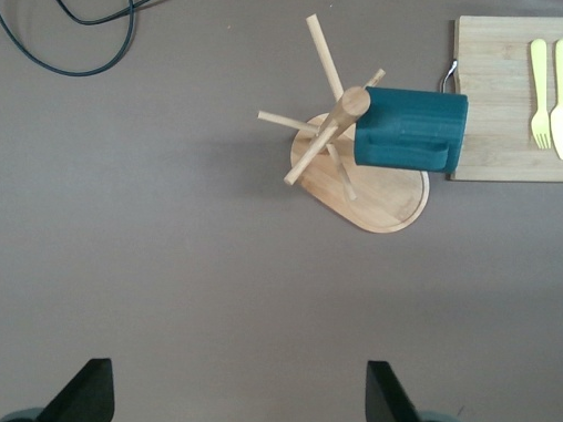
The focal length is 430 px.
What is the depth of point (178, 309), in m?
0.660
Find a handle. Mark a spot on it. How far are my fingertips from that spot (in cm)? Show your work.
Where the fingertips would meet: at (239, 386), depth: about 16.4 cm
Handle: at (540, 44), depth: about 61.8 cm
Forward = object depth - fingertip depth = 61.8 - 16.4 = 45.4 cm
Right of the fingertips: about 40.8 cm
Down from the fingertips: about -32.3 cm
Total distance = sqrt(forward^2 + right^2 + down^2) = sqrt(45.4^2 + 40.8^2 + (-32.3)^2) = 69.1 cm
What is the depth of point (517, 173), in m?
0.632
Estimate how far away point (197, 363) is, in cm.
66.3
